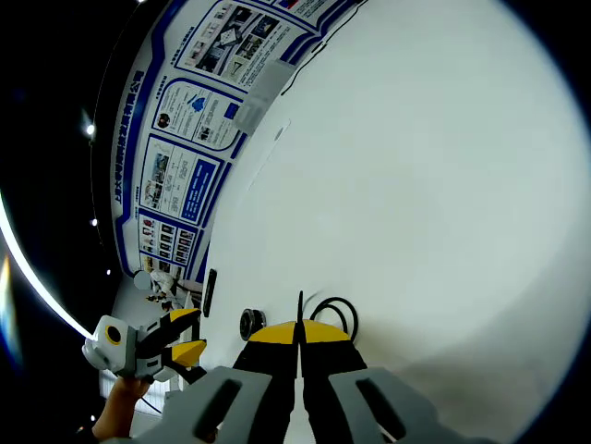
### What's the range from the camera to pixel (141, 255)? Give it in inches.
Somewhere near 107.2 inches.

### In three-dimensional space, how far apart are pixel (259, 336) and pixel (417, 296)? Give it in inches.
Looks like 3.2 inches.

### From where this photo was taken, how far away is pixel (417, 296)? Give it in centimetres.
Approximately 8.4 centimetres.

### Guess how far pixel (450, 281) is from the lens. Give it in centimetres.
Roughly 7.1 centimetres.

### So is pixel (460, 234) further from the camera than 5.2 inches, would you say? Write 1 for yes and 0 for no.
0

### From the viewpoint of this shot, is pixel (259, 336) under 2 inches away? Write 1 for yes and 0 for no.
0

